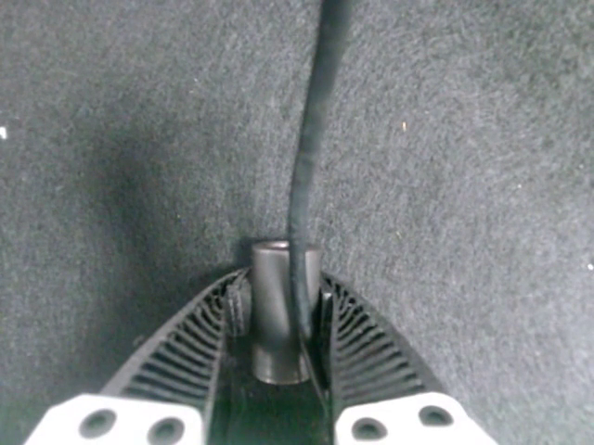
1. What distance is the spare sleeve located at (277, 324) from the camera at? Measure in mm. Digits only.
113
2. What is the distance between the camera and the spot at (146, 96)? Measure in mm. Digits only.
141
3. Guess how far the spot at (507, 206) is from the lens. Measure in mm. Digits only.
127
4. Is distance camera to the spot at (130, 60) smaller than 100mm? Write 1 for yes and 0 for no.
0
